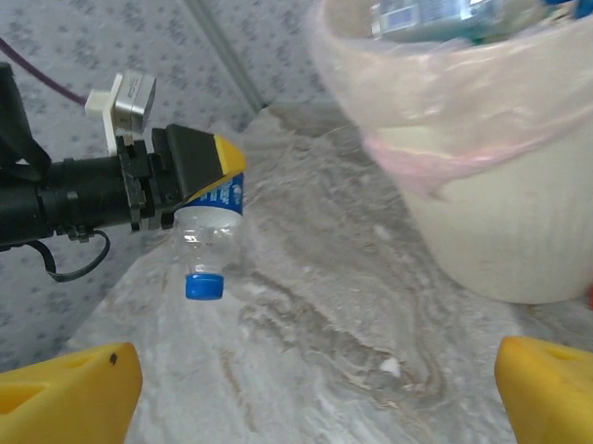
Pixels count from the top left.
With the camera held level facing north, which way from centre lies the bin near [498, 140], west or east? east
Shifting the gripper to the camera's left: is that moving closer to the bottle near [209, 223]? yes
